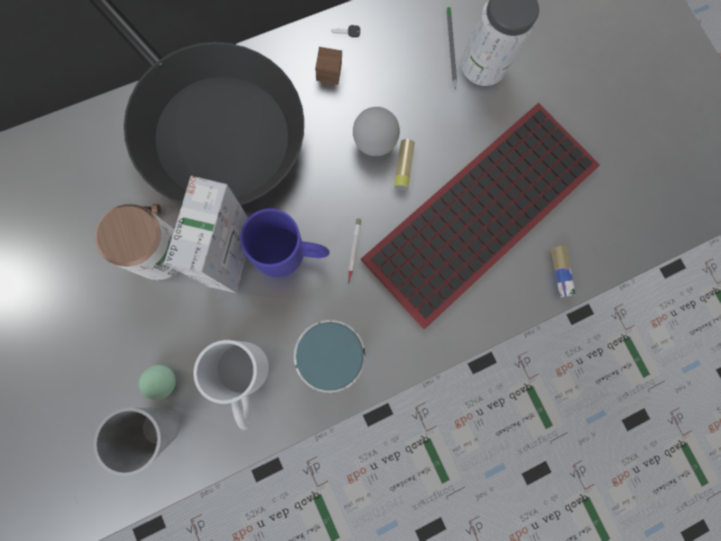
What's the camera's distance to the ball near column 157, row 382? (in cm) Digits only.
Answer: 58.4
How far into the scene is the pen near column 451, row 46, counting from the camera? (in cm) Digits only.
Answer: 72.3
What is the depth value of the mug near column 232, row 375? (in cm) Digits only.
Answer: 62.7
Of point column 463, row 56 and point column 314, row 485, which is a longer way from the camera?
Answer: point column 314, row 485
